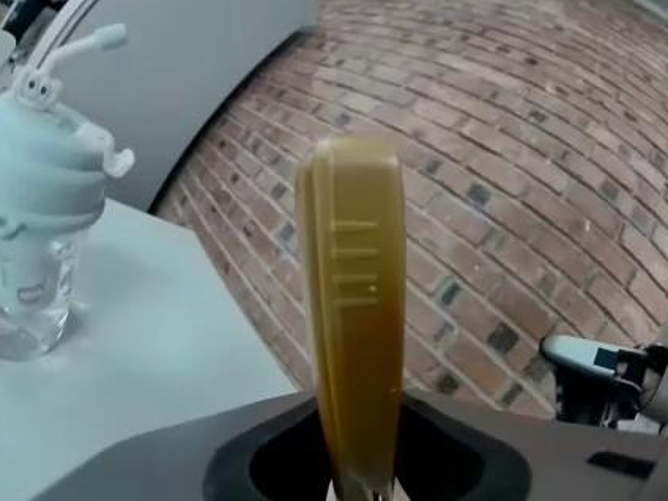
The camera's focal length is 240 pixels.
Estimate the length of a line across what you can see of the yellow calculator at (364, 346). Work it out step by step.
Physical span ≈ 2.8 cm
Edges: (315, 349), (404, 345)
Span in the image = √((404 − 315)² + (349 − 345)²) = 89 px
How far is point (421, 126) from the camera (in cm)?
44.7
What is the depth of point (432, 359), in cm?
37.1
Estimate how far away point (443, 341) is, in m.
0.37
